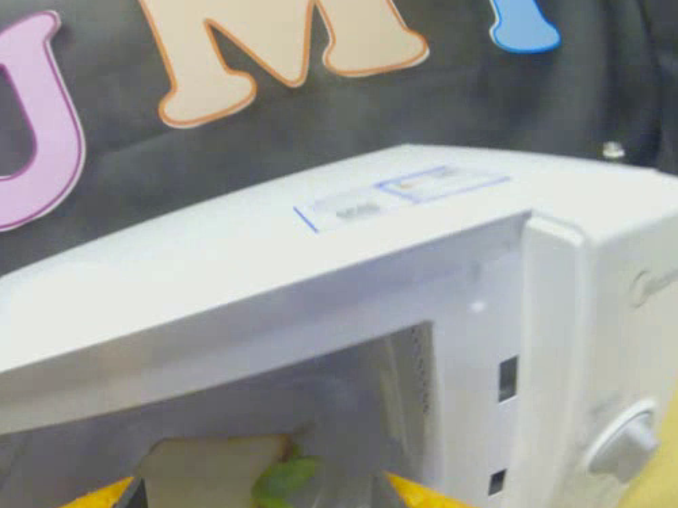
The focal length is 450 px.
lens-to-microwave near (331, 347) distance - 5.6in.
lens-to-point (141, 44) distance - 17.3in.
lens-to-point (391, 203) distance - 7.9in.
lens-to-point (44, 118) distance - 17.3in.
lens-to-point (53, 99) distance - 17.1in.
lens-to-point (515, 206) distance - 6.1in.
